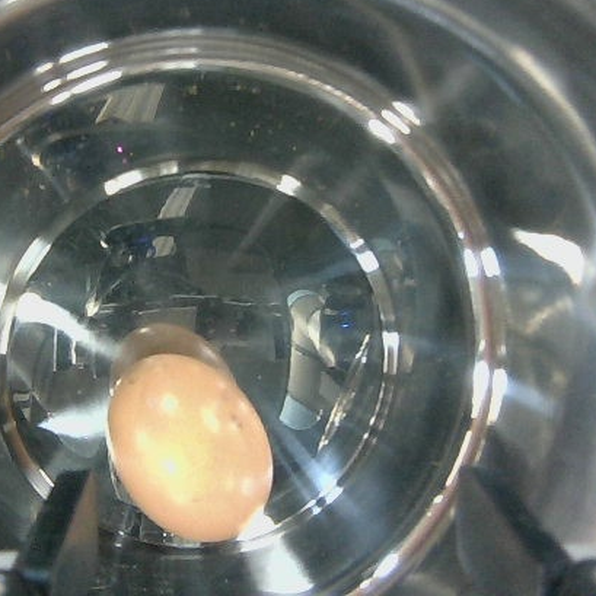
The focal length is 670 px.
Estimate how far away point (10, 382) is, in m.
0.22
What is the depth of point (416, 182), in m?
0.22
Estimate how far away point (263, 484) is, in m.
0.20
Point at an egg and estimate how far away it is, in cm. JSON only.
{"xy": [184, 432], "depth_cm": 19.3}
